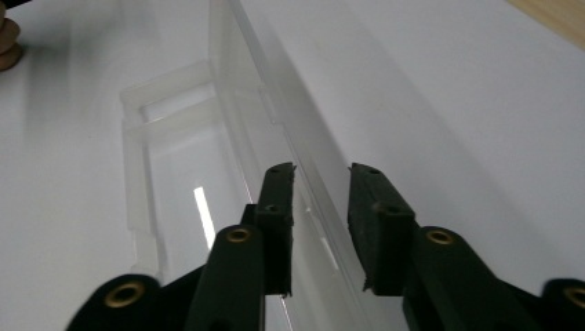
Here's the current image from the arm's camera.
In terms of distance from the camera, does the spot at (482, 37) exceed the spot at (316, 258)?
Yep.
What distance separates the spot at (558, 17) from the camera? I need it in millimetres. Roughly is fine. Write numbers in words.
Two hundred twenty-nine millimetres.
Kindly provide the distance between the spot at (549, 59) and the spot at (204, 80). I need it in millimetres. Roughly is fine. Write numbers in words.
Two hundred fifty-seven millimetres.
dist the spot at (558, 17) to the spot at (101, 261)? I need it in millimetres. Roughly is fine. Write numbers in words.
Three hundred sixty-eight millimetres.
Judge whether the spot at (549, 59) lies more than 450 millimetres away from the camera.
Nope.
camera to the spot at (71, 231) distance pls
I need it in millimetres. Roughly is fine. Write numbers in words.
One hundred ninety-seven millimetres.
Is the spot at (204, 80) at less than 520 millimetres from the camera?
Yep.
